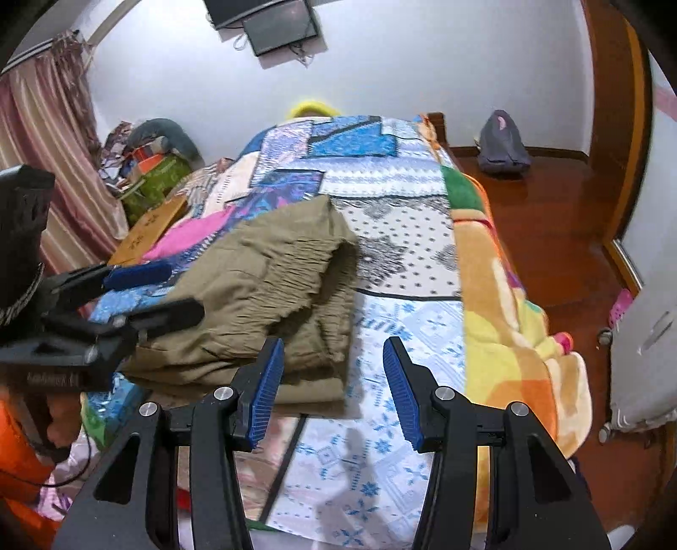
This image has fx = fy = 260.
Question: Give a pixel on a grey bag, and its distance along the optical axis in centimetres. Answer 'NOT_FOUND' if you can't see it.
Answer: [503, 144], 109.8 centimetres

